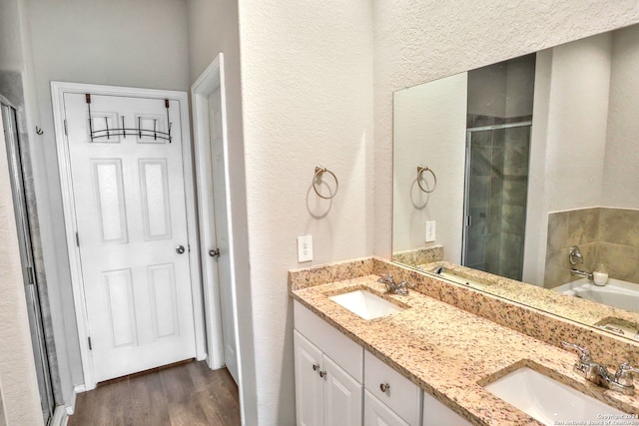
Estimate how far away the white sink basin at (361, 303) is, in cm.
180.1
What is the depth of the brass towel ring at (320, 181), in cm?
180.5
